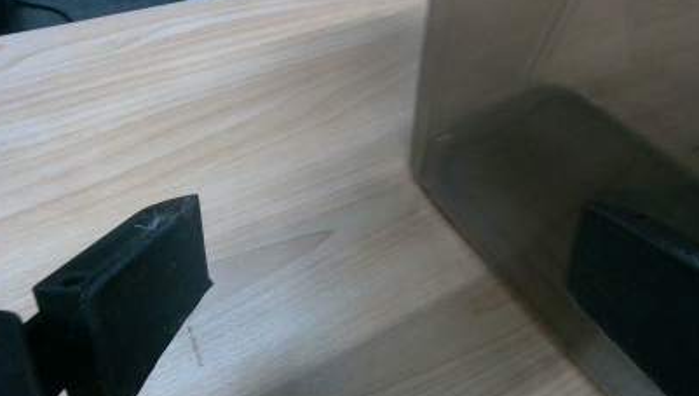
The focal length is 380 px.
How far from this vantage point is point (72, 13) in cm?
132.1

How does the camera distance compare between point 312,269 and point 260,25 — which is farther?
point 260,25

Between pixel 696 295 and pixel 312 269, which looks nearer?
pixel 696 295

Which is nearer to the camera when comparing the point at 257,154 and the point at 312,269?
the point at 312,269

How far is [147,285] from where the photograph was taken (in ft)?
0.22

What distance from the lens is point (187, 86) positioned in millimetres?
205

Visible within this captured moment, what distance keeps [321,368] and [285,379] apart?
13mm

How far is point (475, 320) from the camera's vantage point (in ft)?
0.46

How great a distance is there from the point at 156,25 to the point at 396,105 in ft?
0.52

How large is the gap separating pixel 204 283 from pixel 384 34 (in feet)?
0.67

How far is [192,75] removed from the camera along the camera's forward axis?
0.21 meters

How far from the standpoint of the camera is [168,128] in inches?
7.36

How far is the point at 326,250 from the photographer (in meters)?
0.15

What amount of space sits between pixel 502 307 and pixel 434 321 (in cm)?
2.8

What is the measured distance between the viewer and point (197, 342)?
13.2 centimetres

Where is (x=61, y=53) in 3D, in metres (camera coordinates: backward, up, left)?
(-0.215, 0.083, 0.164)

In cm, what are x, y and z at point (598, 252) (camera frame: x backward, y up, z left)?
(-7.7, -1.1, -5.1)

